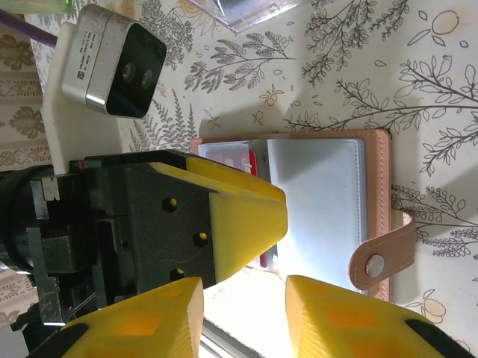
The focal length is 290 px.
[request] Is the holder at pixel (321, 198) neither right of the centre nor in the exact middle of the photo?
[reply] no
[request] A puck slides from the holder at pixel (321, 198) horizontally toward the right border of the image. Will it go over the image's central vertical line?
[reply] no
